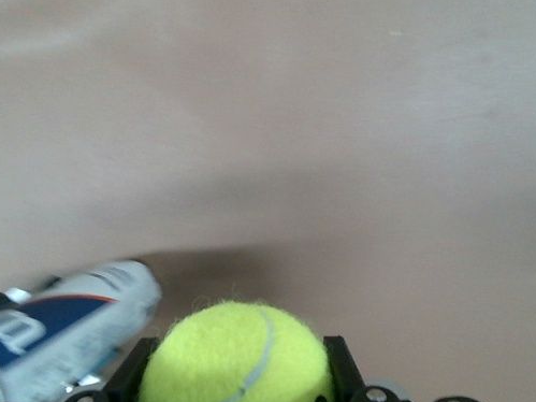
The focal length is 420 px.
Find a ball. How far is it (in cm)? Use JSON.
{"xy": [236, 385], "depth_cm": 10.4}
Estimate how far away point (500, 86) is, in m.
0.36
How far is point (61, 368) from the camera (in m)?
0.29
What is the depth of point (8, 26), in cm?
43.1
